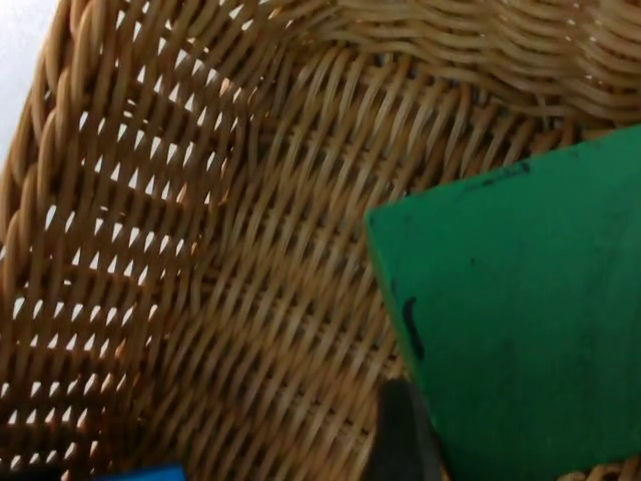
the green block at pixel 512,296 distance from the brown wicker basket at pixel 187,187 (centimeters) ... 10.9
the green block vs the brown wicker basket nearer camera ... green block
